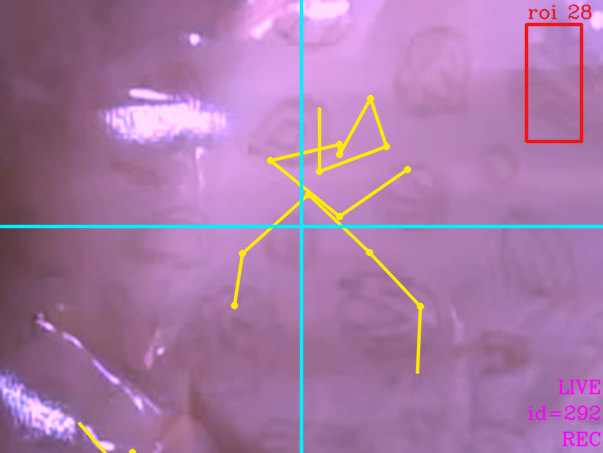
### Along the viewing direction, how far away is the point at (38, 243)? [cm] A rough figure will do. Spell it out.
Eight centimetres

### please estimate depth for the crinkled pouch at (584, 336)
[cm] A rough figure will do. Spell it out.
Nine centimetres

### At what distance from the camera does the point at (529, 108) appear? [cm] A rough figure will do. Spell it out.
Nine centimetres

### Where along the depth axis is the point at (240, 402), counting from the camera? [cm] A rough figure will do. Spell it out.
Eight centimetres

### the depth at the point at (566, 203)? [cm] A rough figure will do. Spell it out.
Nine centimetres

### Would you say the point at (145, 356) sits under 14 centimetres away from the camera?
Yes

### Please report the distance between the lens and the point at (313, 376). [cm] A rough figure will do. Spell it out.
Eight centimetres

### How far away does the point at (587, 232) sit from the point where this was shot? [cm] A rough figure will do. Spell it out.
Nine centimetres

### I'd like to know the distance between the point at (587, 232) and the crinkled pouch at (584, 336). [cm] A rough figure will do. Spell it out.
One centimetre

